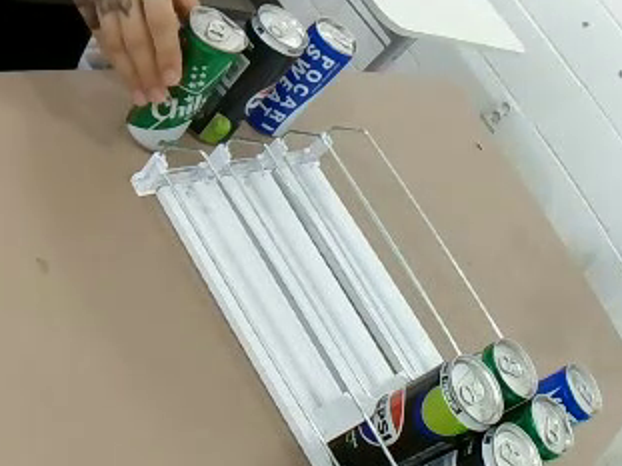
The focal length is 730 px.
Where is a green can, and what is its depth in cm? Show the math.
Position in the image: (505, 357)
Endpoints: (498, 342), (527, 401)
Apparent size = sqrt((527 - 498)^2 + (401 - 342)^2) = 66 px
Physical size: about 5.0 cm
Depth = focal length * physical size / apparent size = 730 * 5.0 / 66 = 55.3 cm
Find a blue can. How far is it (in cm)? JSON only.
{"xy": [573, 387], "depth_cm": 58.2}
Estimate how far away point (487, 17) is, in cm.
151.8
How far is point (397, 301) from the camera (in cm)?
71.8
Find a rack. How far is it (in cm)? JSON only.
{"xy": [329, 329], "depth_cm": 63.7}
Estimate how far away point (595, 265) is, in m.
2.01
